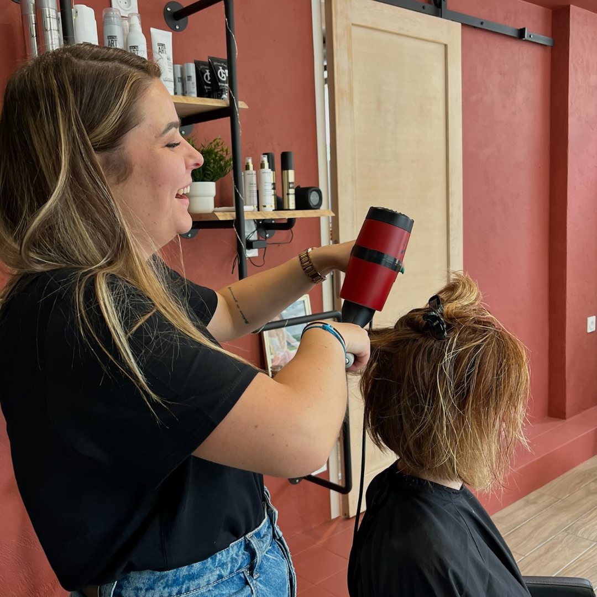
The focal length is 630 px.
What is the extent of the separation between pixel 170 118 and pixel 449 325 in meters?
0.72

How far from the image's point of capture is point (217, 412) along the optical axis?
2.59 ft

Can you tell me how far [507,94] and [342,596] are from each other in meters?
2.99

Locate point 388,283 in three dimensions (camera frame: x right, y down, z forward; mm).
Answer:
(170, -29, 1179)

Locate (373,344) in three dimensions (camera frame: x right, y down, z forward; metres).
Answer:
(0.17, 0.10, 1.41)

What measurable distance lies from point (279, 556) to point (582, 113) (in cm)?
398

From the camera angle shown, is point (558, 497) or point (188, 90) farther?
point (558, 497)

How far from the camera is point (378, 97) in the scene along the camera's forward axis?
2959mm

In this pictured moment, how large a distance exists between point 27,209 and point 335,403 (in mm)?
537

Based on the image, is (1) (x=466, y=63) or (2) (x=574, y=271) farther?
(2) (x=574, y=271)

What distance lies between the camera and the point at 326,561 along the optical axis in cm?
274

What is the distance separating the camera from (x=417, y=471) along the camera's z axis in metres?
1.42

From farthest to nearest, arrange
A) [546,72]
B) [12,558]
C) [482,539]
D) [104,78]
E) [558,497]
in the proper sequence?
[546,72], [558,497], [12,558], [482,539], [104,78]

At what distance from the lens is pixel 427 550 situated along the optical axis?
1292mm

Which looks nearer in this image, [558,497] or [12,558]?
[12,558]

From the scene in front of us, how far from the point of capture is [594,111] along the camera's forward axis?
14.1 feet

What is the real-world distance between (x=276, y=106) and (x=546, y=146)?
2310 mm

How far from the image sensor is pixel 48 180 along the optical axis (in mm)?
907

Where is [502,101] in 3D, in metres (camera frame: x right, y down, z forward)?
(1.24, -1.20, 3.80)

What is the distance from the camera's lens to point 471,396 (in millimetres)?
1329

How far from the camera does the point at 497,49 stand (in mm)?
3727

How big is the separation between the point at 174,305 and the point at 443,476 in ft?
2.64

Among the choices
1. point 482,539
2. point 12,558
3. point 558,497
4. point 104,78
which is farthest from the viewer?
point 558,497
